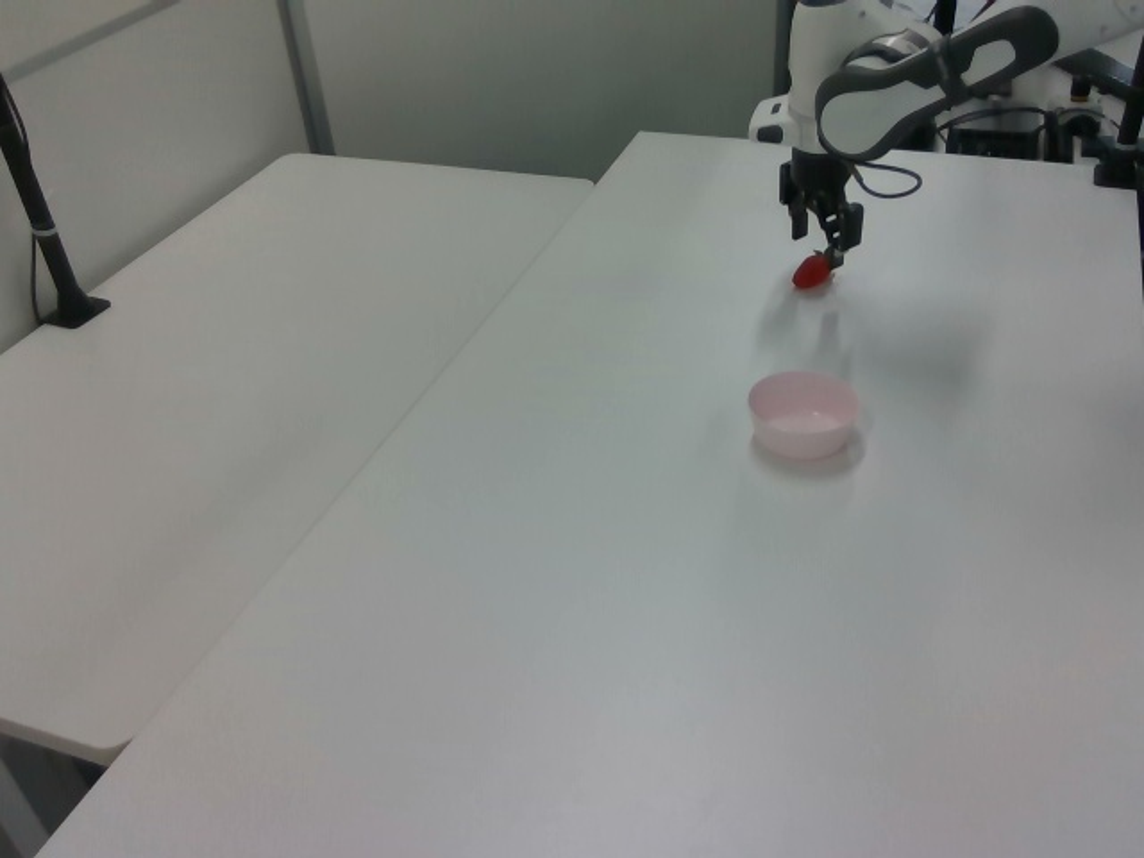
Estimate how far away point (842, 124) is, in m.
1.131
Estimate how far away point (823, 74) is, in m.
1.211
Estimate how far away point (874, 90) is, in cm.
110.0
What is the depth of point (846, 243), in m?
1.351
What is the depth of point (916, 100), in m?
1.084
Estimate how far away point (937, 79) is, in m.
1.061
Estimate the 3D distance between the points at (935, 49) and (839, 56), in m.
0.156
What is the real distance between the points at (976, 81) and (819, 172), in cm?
28.1
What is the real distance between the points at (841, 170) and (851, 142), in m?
0.175
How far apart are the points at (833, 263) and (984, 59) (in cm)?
39.9
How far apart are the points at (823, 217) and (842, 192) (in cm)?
4.0
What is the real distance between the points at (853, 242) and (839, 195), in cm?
6.2
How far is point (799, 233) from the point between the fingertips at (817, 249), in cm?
3.8
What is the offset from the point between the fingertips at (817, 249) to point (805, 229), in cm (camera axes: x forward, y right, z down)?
2.1, -1.2, -3.0
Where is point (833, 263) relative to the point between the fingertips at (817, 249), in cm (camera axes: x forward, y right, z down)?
-3.7, 1.2, 2.5
